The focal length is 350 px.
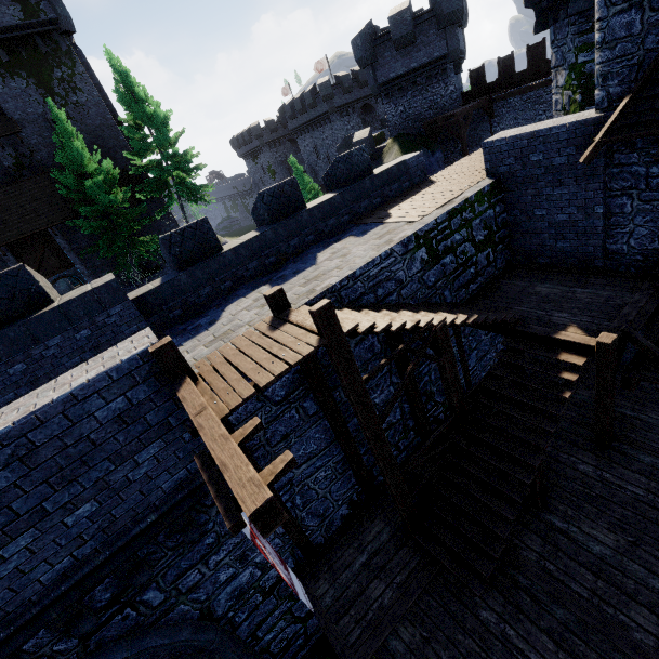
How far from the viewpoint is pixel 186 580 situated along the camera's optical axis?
713cm

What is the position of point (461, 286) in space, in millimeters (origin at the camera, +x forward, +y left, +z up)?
(10011, -3860, 1279)

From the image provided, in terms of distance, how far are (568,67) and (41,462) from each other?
18.0 metres

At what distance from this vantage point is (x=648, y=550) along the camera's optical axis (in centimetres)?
667

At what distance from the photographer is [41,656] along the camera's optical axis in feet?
19.4

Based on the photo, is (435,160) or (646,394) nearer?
(646,394)

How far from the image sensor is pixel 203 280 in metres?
9.34

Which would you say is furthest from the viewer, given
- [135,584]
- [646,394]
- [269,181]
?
[269,181]

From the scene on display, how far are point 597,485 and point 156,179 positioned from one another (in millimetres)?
28260

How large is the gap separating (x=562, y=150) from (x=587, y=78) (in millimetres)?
5405

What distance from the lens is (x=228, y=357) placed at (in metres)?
5.96

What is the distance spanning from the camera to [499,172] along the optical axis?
32.6 feet

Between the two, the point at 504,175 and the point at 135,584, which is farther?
the point at 504,175

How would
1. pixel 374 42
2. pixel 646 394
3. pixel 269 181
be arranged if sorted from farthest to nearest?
1. pixel 269 181
2. pixel 374 42
3. pixel 646 394

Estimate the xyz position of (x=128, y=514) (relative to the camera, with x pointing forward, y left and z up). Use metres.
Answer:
(5.69, 3.23, -2.97)

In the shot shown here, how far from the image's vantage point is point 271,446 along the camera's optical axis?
296 inches

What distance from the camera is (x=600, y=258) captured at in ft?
30.0

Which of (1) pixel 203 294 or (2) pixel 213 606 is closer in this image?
(2) pixel 213 606

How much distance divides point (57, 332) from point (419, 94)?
26.1m

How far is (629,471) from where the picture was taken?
25.9 ft

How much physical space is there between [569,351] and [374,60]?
24.4m

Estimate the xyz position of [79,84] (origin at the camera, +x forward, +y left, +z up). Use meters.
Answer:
(25.00, 18.02, 17.70)

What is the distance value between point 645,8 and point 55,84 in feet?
108
